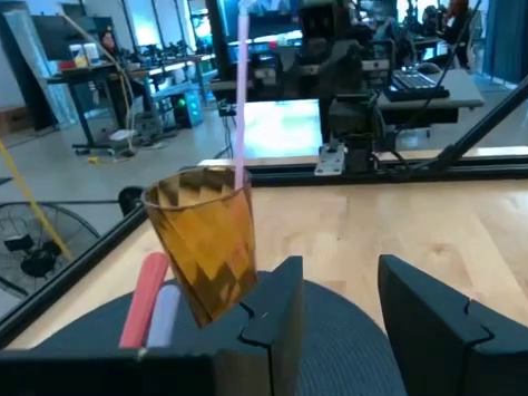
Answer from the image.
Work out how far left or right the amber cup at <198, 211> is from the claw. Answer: left: 9.1 centimetres
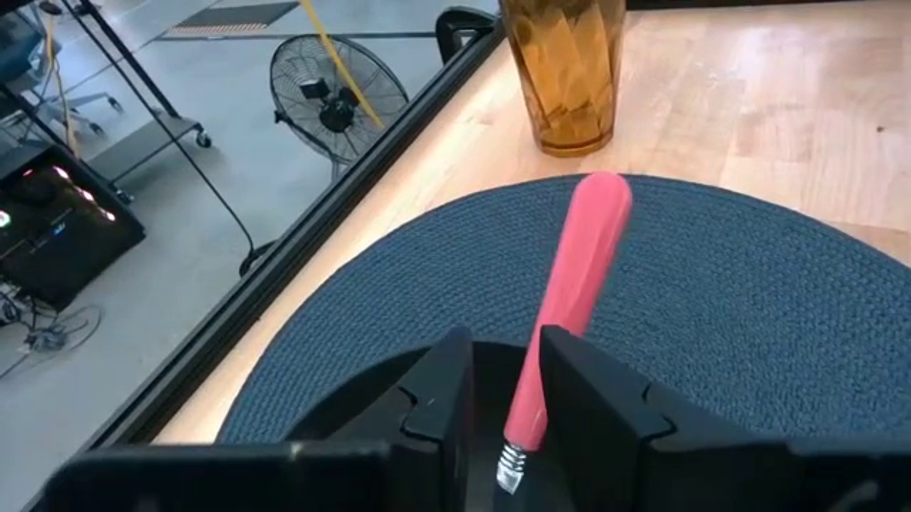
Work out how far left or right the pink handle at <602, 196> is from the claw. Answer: right: 3.6 centimetres
